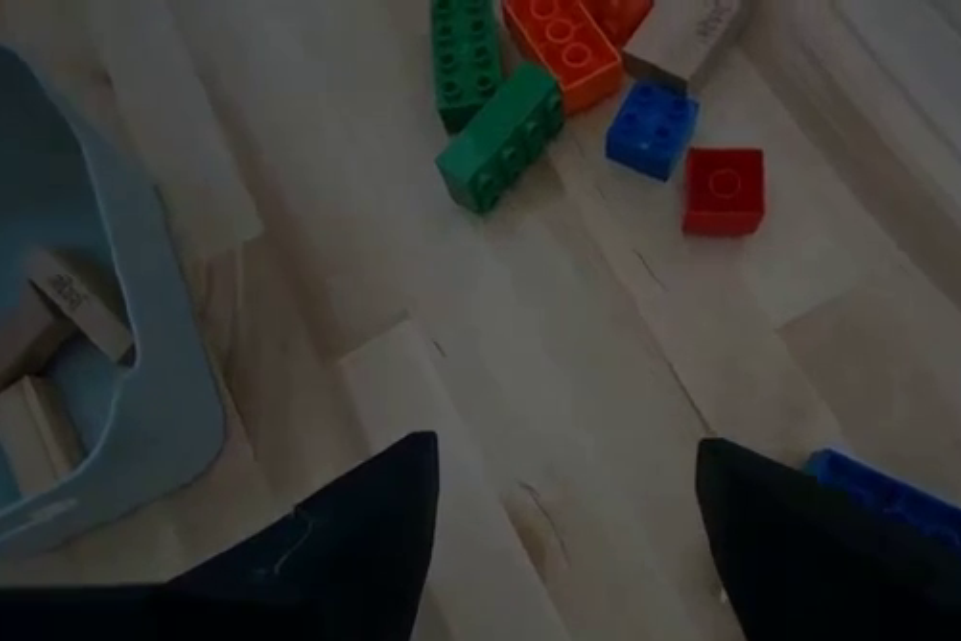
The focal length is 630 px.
How far left or right of the fingertips is the plain tan wooden block at (14, 352), in metres? Round it.
For the plain tan wooden block at (14, 352): 0.24 m to the left.

Would the gripper still be short of the orange brick at (555, 29) after advancing 0.4 m in the direction it points?
No

find the forward offset of the plain tan wooden block at (14, 352) from the fingertips along the approach axis
Use metres. Round it.
Looks like 0.16 m.

Which way, up or down in its own camera frame, should the end effector shift to point directly at the orange brick at (555, 29)?
Go up to aim at the orange brick at (555, 29).

